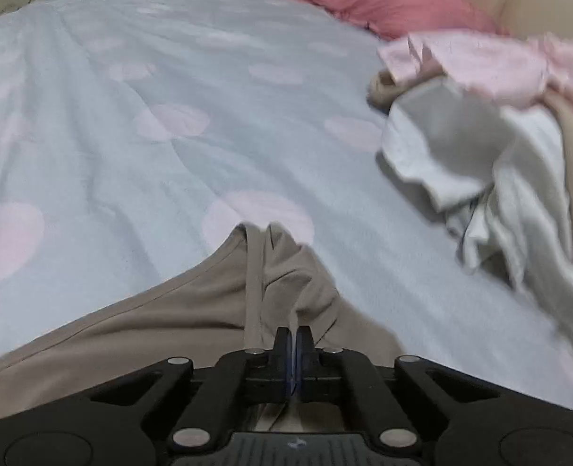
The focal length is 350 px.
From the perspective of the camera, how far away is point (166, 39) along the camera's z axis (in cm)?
46.2

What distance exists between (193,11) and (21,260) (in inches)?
25.43

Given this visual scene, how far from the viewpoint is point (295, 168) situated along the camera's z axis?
0.281 meters

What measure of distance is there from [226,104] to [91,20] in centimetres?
48.3

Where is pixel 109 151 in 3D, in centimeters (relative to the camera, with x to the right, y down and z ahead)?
(-14.3, -6.7, 25.5)

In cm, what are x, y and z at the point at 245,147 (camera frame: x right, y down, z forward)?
(-3.4, -7.1, 28.9)

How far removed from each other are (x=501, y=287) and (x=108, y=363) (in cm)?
26.6

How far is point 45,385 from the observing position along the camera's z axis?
12.6cm

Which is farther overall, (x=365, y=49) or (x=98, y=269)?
(x=365, y=49)

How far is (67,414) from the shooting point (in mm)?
57

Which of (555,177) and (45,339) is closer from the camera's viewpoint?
(45,339)

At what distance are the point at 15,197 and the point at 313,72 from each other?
388 millimetres

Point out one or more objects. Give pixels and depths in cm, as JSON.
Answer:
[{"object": "bed", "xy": [153, 134], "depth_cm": 28.1}]

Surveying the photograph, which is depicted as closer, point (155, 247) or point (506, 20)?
point (155, 247)

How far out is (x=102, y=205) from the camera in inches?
8.49

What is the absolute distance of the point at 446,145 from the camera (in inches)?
10.62

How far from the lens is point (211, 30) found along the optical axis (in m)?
0.516

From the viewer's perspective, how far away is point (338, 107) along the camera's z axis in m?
0.376
